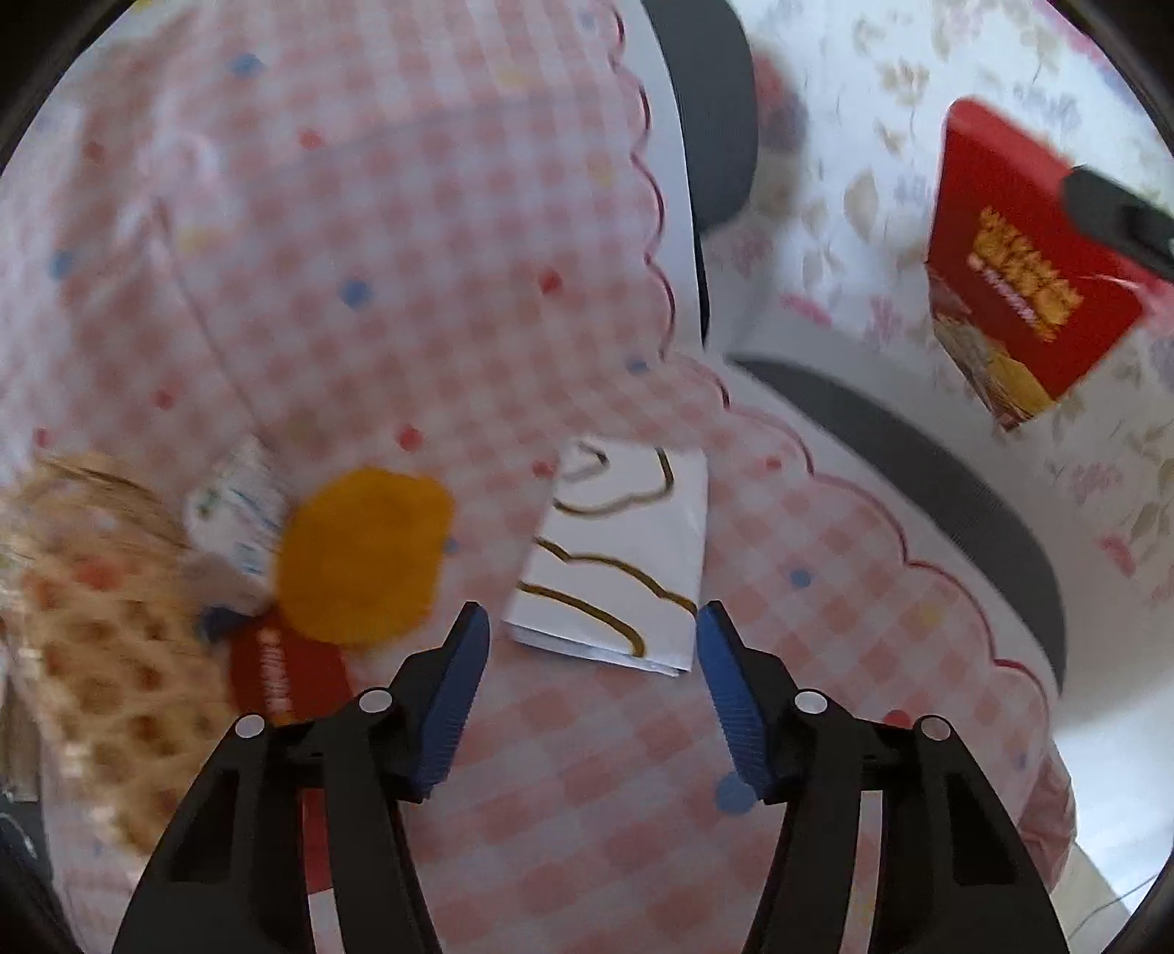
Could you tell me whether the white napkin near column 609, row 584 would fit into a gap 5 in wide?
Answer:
yes
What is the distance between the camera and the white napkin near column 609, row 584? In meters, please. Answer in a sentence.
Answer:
Seen from the camera, the white napkin near column 609, row 584 lies at a depth of 0.176 m.
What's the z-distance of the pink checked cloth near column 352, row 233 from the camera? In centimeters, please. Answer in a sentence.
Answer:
The depth of the pink checked cloth near column 352, row 233 is 17.6 cm.
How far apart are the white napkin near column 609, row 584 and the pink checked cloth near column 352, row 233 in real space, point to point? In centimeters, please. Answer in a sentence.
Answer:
The distance from the white napkin near column 609, row 584 to the pink checked cloth near column 352, row 233 is 21.0 cm.
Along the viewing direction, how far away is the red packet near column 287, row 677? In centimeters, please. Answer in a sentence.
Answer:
The red packet near column 287, row 677 is at a depth of 13.9 cm.
